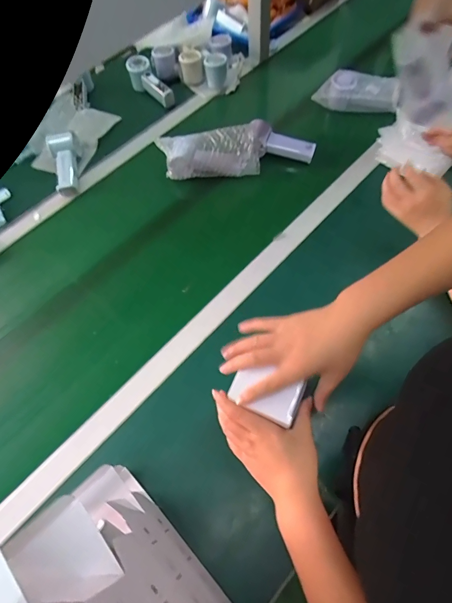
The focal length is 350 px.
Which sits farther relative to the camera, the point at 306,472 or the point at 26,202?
the point at 26,202

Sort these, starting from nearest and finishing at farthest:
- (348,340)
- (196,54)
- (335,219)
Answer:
(348,340), (335,219), (196,54)

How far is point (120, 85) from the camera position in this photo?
3.039ft

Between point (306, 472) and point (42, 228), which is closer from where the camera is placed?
point (306, 472)

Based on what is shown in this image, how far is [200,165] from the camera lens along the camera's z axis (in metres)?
0.73

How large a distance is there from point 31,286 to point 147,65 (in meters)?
0.63

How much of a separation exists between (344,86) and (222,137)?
1.041 feet

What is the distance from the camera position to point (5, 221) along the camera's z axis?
0.74 m

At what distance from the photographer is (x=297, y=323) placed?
0.37 meters

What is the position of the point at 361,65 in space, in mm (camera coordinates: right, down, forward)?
(498, -867, 1281)

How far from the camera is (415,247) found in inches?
13.76

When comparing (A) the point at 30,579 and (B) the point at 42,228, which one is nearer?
(A) the point at 30,579

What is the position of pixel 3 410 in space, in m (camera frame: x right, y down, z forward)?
(-0.342, 0.168, 0.535)

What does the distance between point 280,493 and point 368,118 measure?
0.82 metres

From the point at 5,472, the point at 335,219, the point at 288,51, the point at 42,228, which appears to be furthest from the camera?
the point at 288,51

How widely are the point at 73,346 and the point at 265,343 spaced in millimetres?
355

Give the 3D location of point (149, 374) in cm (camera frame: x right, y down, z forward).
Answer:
(-12.4, 11.7, 56.2)

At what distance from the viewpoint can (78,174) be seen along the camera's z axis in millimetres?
798

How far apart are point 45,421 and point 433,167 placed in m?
0.88

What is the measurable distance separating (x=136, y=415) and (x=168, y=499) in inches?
4.97

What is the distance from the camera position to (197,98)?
0.88m

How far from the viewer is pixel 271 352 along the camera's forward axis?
1.202 feet

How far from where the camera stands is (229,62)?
3.011ft
